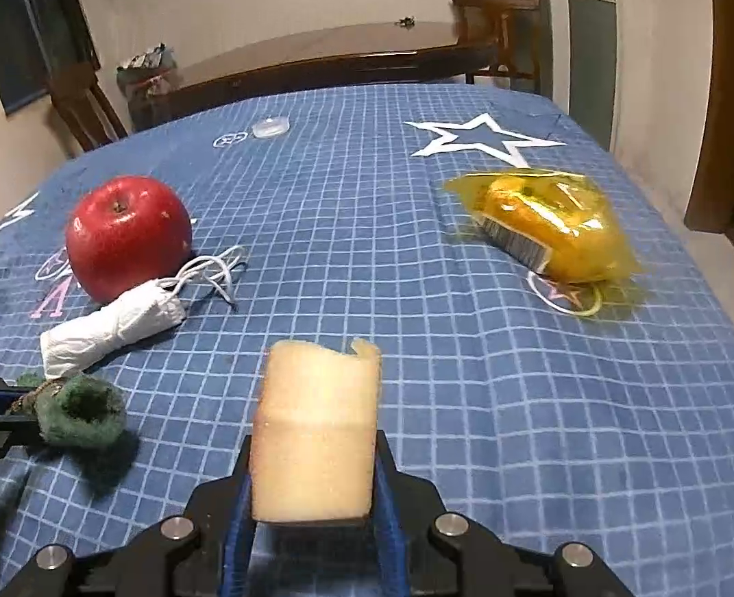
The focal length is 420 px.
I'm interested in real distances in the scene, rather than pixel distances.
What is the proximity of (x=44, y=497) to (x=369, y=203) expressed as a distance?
0.874 ft

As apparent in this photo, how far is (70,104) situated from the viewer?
1249mm

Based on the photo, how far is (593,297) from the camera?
0.203m

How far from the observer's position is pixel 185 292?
23.5 centimetres

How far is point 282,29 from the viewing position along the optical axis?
1707mm

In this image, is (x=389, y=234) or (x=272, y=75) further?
(x=272, y=75)

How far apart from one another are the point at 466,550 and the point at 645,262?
231 millimetres

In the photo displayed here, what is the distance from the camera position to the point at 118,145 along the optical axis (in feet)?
1.789

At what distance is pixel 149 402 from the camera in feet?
0.571

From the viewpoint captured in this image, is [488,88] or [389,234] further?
[488,88]

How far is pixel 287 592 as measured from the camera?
0.111 metres

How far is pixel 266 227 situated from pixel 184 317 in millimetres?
94

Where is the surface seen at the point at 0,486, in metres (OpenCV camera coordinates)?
(-0.184, 0.091, 0.135)

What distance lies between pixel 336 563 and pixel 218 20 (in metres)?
2.265

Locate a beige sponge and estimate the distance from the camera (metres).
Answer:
(319, 429), 0.114 metres

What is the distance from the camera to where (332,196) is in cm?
30.5

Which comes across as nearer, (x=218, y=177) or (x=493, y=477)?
(x=493, y=477)

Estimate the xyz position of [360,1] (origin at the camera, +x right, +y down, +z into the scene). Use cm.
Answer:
(1.6, -138.8, 159.9)
